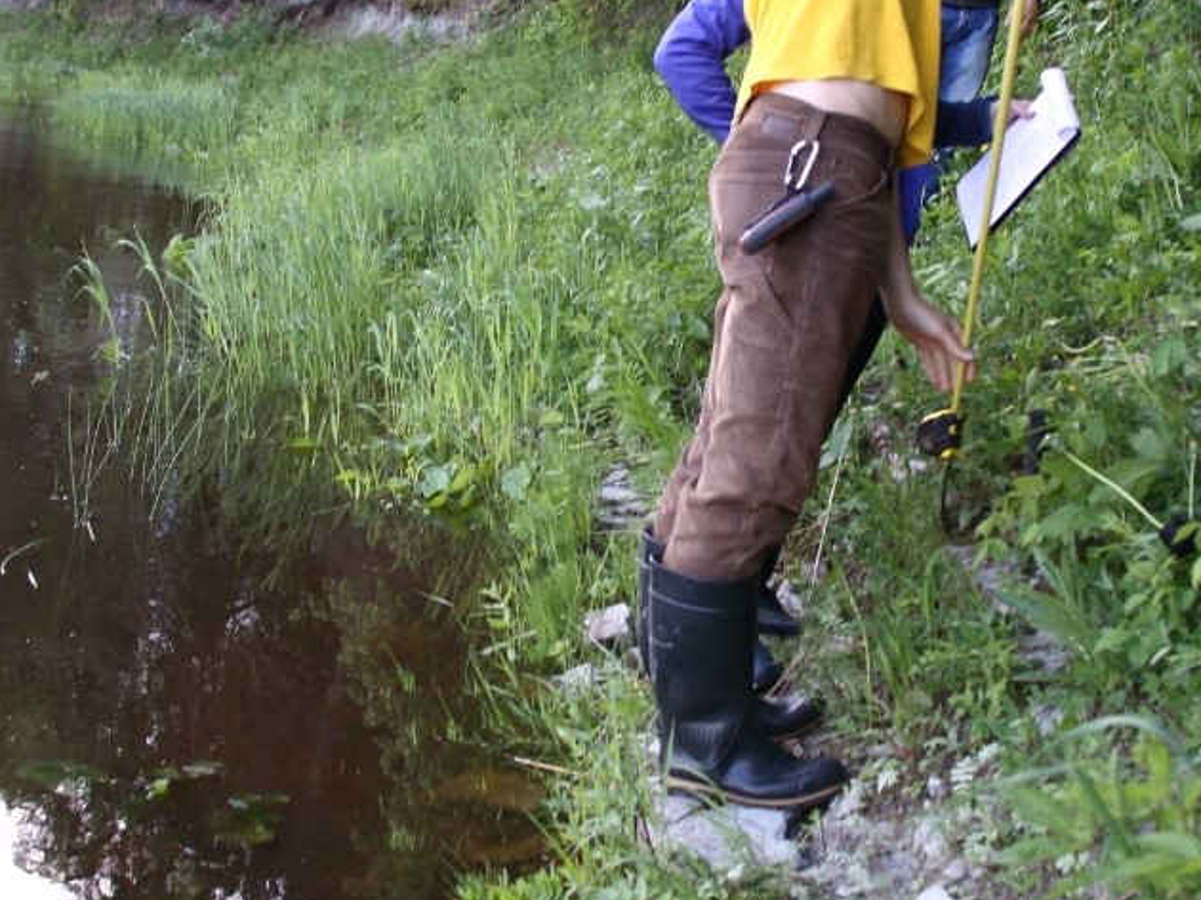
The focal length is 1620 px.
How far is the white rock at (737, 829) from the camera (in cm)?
313.1
